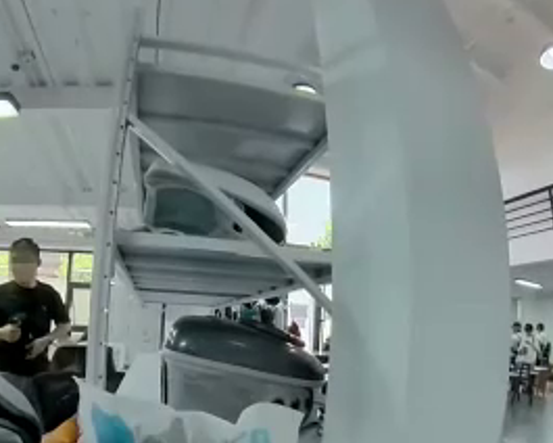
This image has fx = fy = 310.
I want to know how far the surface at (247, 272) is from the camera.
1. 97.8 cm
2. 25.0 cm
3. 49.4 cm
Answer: 1
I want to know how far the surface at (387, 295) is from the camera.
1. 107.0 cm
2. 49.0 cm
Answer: 2
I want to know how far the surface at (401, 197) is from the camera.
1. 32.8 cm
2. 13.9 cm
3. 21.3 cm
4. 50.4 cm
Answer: 4
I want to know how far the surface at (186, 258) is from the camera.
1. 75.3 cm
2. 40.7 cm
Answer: 1
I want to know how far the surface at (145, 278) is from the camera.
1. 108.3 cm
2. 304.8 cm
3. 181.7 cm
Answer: 1
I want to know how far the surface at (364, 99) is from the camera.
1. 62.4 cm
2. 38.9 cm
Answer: 1
